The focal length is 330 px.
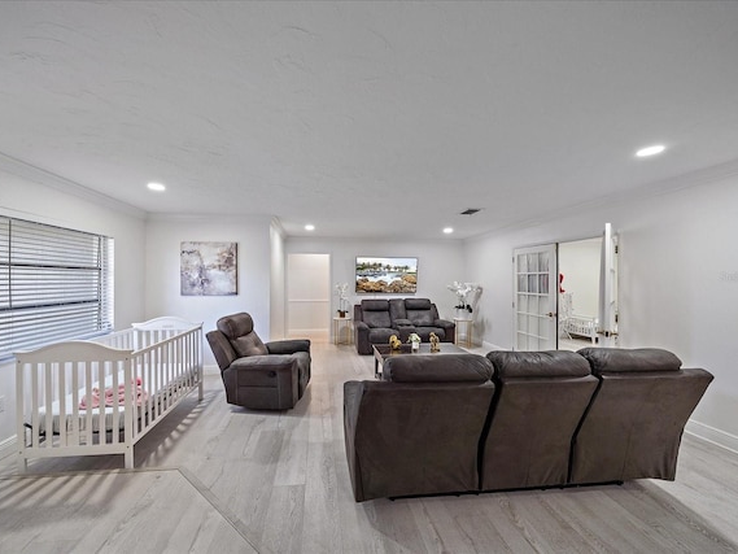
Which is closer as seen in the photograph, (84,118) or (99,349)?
(84,118)

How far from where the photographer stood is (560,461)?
7.00ft

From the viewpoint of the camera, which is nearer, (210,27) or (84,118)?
(210,27)

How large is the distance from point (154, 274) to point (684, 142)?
18.9ft

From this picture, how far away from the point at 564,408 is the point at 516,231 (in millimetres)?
4322

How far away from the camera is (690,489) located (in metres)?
2.26

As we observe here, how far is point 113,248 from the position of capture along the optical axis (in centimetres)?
381

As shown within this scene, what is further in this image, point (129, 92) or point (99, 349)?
point (99, 349)

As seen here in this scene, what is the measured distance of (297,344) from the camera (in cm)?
424

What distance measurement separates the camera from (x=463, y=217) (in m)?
5.06

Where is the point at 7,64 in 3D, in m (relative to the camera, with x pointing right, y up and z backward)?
(-1.61, 0.94, -1.37)

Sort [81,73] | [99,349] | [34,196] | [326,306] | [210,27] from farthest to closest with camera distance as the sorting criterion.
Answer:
[326,306] > [34,196] > [99,349] > [81,73] > [210,27]

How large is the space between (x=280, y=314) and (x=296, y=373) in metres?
2.85

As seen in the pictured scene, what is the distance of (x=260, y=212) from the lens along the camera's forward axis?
4.45 metres

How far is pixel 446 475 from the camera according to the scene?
6.68 ft

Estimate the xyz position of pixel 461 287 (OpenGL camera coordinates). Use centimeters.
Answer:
(200, -23, -726)

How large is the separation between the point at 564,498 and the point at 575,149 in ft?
7.79

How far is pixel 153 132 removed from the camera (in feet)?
6.74

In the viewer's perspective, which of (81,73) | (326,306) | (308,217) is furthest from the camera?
(326,306)

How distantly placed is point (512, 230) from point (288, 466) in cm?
517

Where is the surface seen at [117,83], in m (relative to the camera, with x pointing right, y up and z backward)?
(-1.23, 0.94, -1.53)

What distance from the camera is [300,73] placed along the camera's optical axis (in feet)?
4.90

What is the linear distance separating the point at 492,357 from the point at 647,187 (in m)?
2.81
